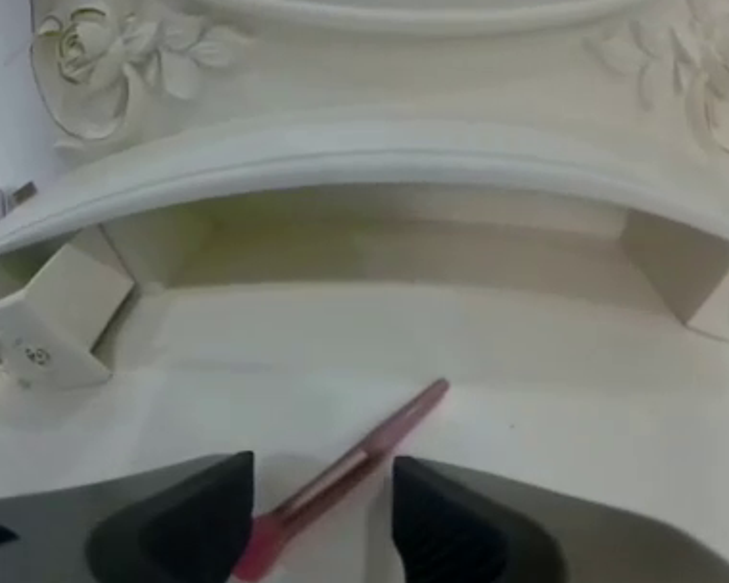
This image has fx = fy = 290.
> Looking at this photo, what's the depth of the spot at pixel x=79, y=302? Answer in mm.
124 mm
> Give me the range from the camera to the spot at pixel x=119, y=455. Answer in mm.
101 mm
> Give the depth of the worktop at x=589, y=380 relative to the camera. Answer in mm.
132 mm
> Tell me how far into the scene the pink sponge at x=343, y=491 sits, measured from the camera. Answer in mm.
Not in this picture
